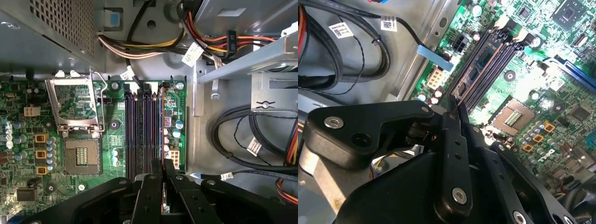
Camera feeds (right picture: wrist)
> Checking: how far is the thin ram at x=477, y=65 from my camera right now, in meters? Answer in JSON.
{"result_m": 0.181}
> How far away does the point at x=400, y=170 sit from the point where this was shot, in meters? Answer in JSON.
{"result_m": 0.071}
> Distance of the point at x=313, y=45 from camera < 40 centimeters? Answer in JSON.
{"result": true}
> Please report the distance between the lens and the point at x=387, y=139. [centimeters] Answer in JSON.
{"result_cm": 9.4}
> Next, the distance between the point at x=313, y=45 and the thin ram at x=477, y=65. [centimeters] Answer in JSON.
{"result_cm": 16.6}
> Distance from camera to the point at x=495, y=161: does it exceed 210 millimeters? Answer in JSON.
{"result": false}
